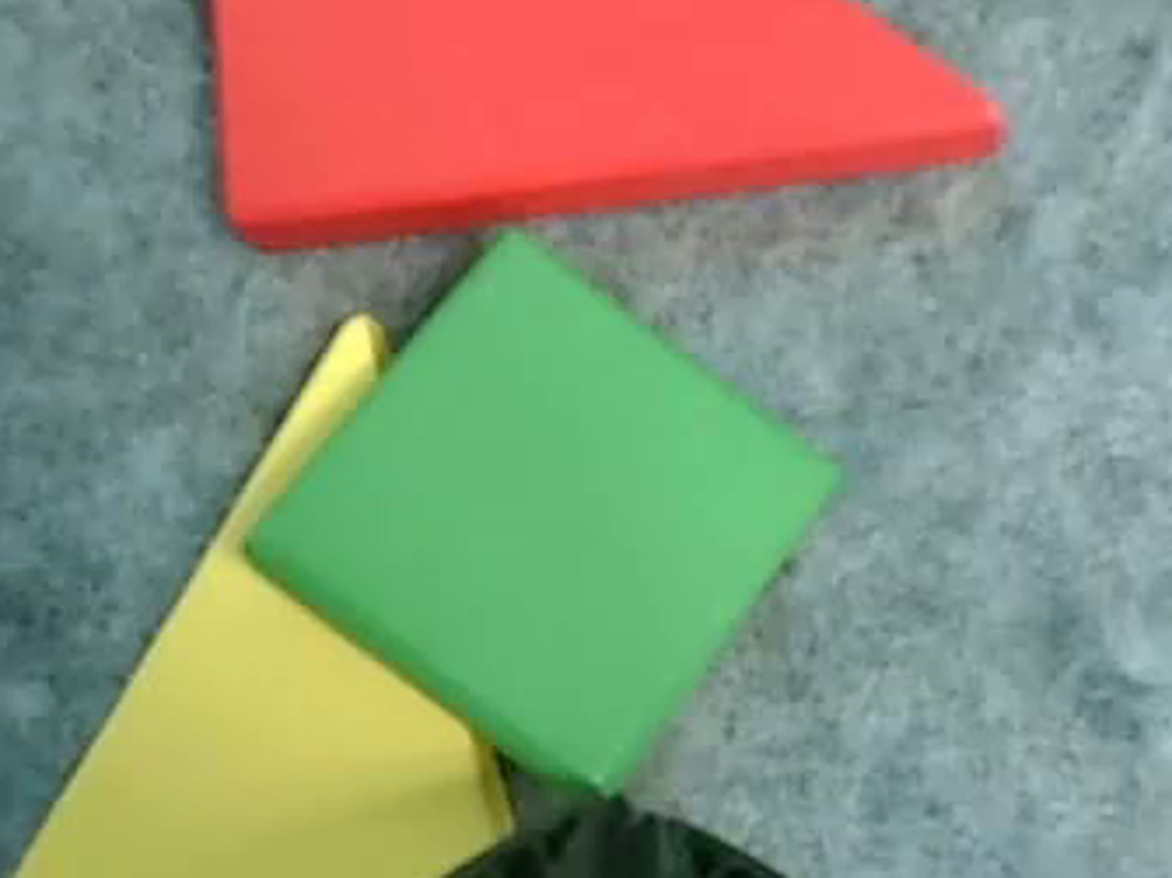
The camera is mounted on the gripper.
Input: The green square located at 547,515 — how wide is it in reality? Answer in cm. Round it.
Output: Just about 4 centimeters.
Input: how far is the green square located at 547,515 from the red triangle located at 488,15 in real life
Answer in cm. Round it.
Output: About 5 centimeters apart.
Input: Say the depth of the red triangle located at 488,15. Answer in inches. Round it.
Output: Approximately 6 inches.
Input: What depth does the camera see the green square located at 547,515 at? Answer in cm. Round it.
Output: Roughly 13 centimeters from the viewpoint.
